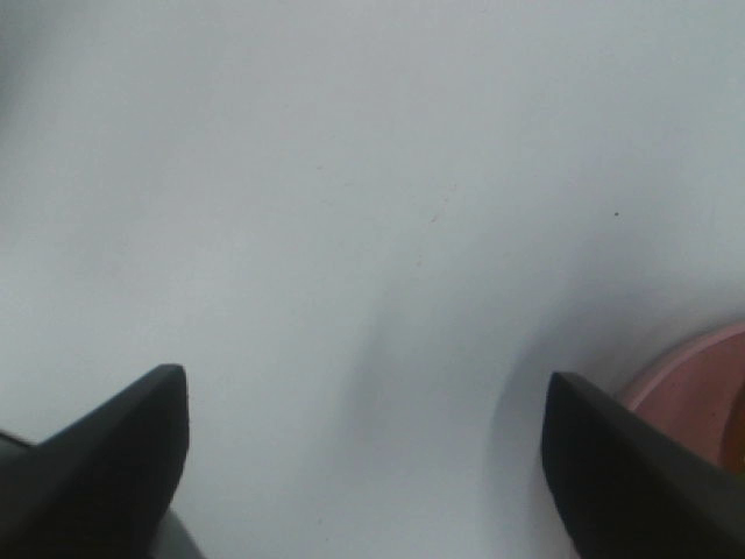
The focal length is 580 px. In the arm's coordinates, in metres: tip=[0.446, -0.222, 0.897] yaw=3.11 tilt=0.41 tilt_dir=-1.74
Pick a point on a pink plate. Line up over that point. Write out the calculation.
Pink plate: at (699, 396)
Spot straight below the gripper: (346, 340)
Error right in the picture ≈ 0.149 m
Error up in the picture ≈ -0.020 m
Picture right, in the arm's axes = (cos(yaw), sin(yaw)) = (cos(3.11), sin(3.11)) = (-1.000, 0.032)
Picture up, in the arm's axes = (-sin(yaw), cos(yaw)) = (-0.032, -1.000)
Move = error right · picture right + error up · picture up = 0.149 · (-1.000, 0.032) + (-0.020) · (-0.032, -1.000) = (-0.148, 0.025) m
New position = tip + move = (0.446, -0.222) + (-0.148, 0.025) = (0.298, -0.197) m
Distance to move = √((-0.148)² + 0.025²) = 0.150 m
Lined up before the move (within 0.02 m)? 0.150 ≥ 0.02, so no
